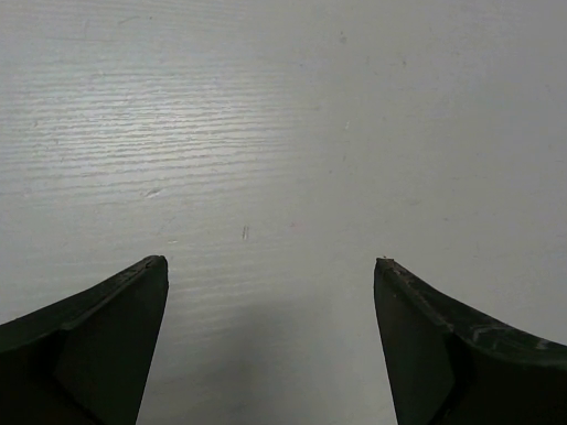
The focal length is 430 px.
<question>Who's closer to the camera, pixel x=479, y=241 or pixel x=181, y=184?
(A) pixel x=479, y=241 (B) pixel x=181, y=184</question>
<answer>B</answer>
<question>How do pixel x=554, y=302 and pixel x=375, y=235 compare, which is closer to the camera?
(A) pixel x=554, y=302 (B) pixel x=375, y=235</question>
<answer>B</answer>
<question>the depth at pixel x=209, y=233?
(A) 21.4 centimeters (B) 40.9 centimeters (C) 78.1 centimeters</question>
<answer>A</answer>
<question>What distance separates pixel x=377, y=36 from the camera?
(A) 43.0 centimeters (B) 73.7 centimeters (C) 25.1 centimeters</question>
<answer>C</answer>
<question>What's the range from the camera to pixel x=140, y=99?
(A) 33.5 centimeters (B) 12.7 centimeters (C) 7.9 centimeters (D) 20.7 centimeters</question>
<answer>D</answer>
